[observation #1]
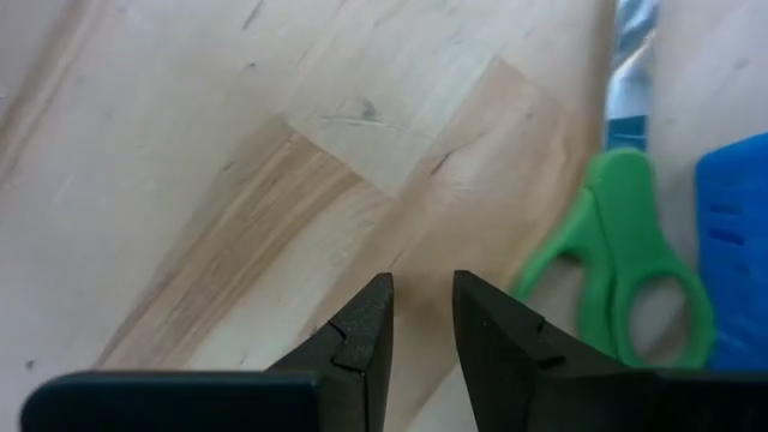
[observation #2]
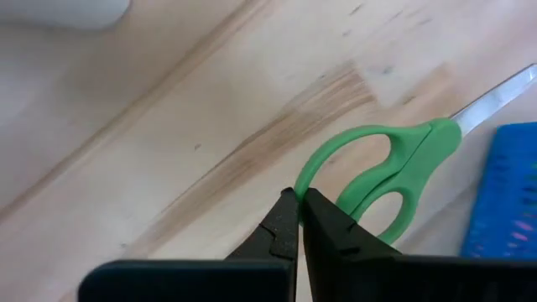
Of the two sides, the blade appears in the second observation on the right.
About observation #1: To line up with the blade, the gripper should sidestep right.
